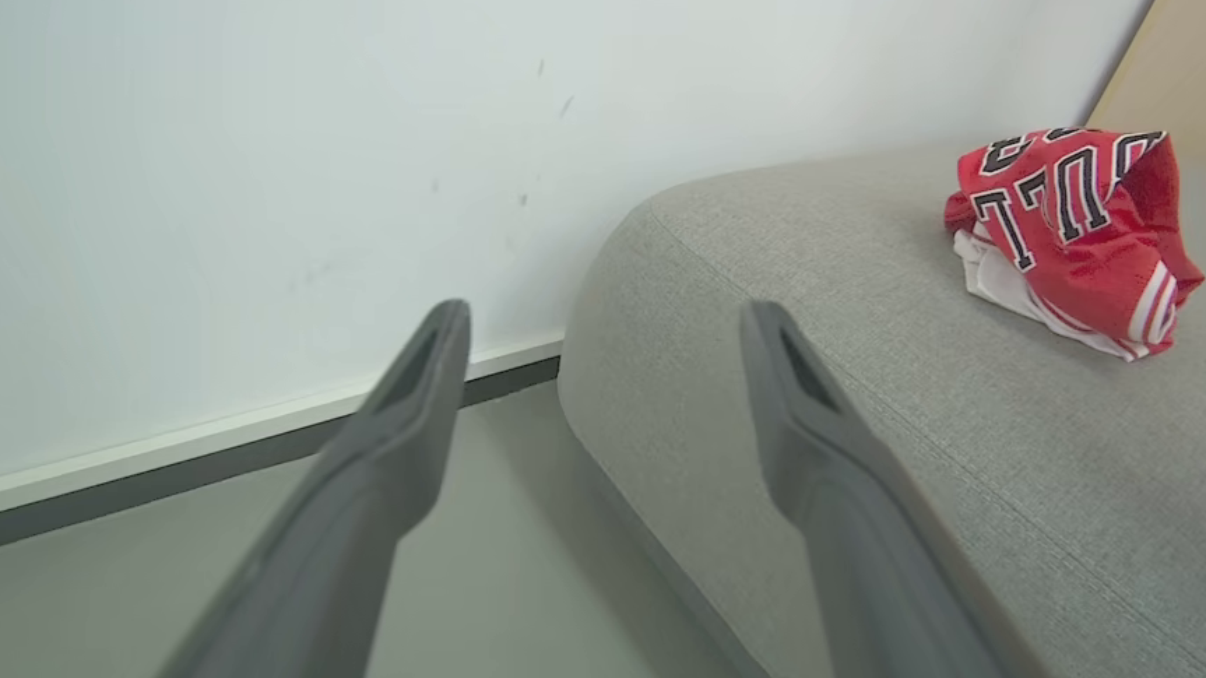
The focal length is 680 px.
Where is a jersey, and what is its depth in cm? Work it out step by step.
Position in the image: (1066, 197)
Opposite edges: (1046, 130), (1094, 333)
Size in the image = sqrt((1094 - 1046)^2 + (333 - 130)^2) = 209 px
Physical size ≈ 13.7 cm
Distance from the camera = focal length * physical size / size in the image = 680 * 13.7 / 209 = 44.6 cm
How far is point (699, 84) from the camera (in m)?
0.702
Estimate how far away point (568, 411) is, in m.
0.601
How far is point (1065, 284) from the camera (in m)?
0.413
